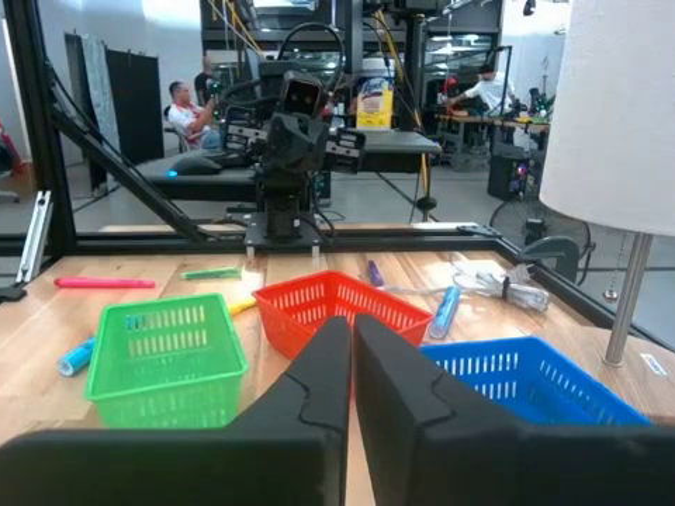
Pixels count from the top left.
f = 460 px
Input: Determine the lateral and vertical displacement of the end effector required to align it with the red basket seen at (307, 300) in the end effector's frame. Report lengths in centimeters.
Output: Go 1.1 centimeters to the left and 16.9 centimeters down.
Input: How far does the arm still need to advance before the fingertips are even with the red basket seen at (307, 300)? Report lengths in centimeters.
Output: 36.4 centimeters from the fingertips.
